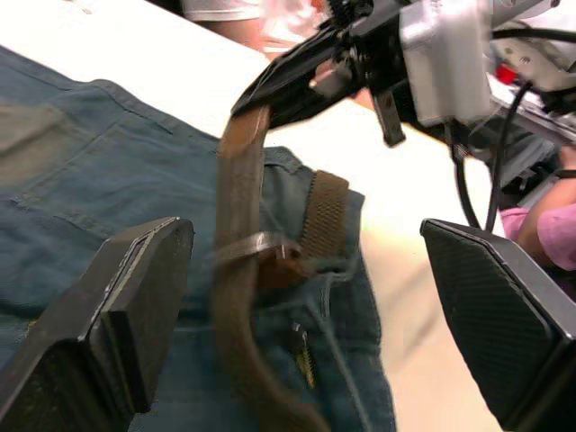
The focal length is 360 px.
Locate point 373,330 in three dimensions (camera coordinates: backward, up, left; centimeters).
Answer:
(-25.3, -8.3, -6.1)

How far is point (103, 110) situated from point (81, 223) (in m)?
0.150

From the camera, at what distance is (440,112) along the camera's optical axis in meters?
0.152

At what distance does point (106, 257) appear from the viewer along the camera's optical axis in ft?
0.224

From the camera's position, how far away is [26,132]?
0.965ft

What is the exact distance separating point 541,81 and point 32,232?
34.9 centimetres

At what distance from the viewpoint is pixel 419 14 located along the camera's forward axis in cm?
13.7

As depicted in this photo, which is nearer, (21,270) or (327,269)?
(21,270)

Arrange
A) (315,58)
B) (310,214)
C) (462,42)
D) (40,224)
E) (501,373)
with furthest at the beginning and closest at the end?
(310,214), (40,224), (315,58), (462,42), (501,373)

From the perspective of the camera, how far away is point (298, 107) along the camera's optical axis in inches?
7.49

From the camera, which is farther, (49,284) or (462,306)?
(49,284)

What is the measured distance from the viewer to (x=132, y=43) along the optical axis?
0.489 m

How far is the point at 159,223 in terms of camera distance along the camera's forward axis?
3.35 inches

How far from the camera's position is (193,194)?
30.7cm

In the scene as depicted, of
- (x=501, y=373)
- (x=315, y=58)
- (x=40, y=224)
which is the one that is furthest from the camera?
(x=40, y=224)

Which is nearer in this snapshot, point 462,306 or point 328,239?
point 462,306

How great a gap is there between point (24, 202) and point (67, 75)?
213 millimetres

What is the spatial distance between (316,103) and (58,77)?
316mm

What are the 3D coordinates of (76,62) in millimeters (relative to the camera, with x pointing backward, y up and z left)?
(-412, 177, 246)

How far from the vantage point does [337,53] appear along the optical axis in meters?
0.173

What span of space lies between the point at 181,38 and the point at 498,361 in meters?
0.609

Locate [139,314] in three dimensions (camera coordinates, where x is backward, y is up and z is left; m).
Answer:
(-0.063, -0.018, 0.027)

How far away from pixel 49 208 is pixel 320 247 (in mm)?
198
